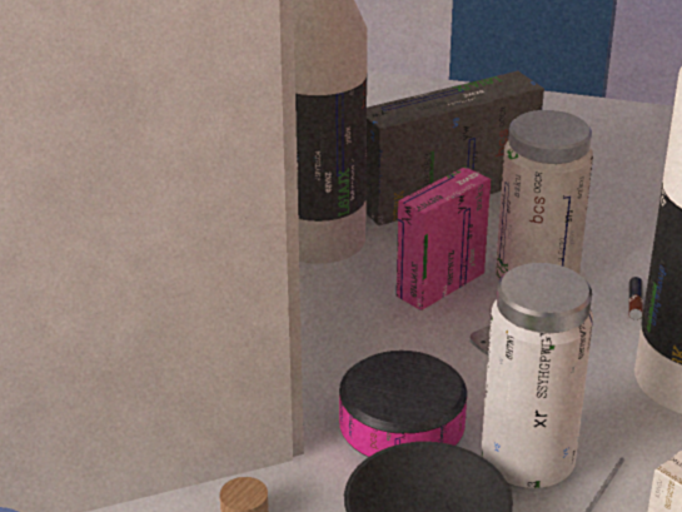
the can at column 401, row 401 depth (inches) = 33
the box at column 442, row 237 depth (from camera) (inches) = 38
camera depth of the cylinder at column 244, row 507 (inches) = 31
